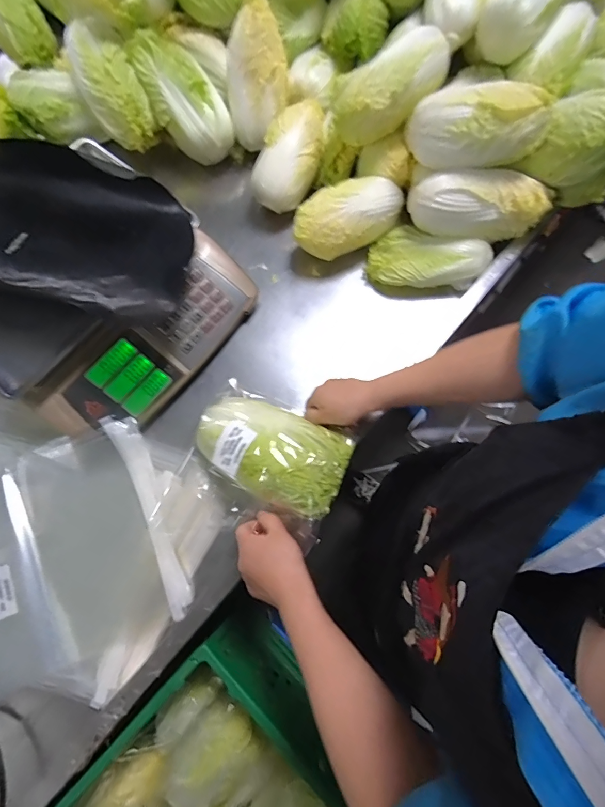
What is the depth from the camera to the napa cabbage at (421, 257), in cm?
61.1
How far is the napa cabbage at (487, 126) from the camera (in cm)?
51.6
